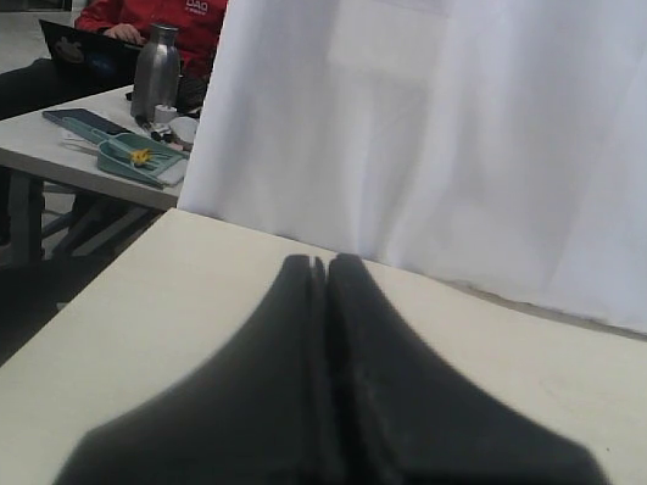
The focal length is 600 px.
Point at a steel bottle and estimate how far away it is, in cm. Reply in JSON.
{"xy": [156, 72], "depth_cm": 99.1}
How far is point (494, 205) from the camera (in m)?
0.634
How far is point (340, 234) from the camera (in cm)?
67.2
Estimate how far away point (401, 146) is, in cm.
63.0
